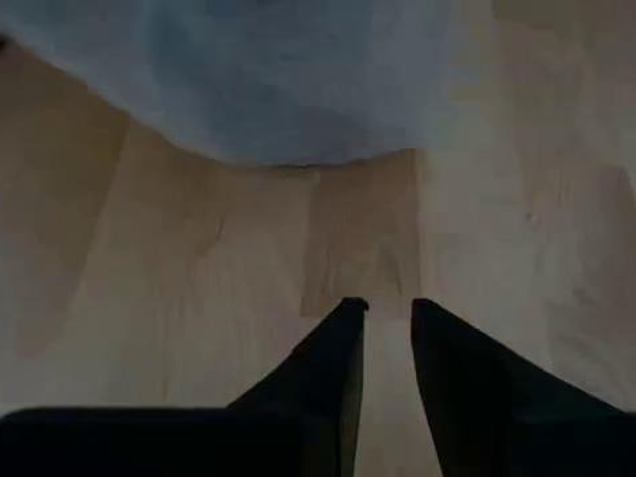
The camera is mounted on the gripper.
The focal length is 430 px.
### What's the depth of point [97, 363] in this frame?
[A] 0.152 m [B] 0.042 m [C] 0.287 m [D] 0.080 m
[A]

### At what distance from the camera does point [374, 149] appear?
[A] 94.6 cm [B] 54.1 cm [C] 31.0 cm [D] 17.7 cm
[D]

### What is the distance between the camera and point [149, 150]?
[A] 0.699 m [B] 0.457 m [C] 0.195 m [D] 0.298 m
[C]

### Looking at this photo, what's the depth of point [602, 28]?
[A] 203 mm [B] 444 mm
[A]

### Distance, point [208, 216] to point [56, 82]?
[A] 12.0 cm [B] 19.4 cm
[A]

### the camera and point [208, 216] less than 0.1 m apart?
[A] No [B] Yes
[A]

